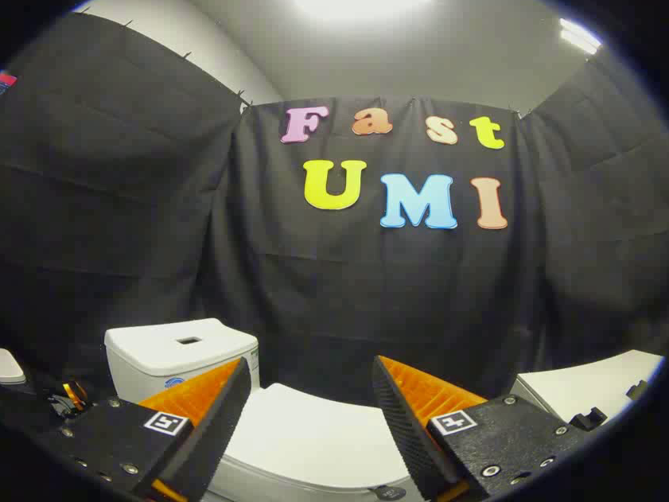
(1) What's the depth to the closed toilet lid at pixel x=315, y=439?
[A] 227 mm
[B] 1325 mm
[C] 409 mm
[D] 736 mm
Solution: C
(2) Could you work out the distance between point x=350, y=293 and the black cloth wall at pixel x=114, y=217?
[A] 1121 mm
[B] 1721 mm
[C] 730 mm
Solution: A
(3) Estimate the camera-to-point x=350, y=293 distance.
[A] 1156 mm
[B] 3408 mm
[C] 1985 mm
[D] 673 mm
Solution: A
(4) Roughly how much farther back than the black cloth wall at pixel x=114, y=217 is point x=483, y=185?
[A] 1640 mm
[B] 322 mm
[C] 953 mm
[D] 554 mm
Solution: B
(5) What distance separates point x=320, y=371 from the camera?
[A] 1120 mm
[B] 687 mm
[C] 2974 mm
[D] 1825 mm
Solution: A
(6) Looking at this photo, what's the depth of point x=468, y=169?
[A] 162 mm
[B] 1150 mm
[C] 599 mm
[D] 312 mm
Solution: B
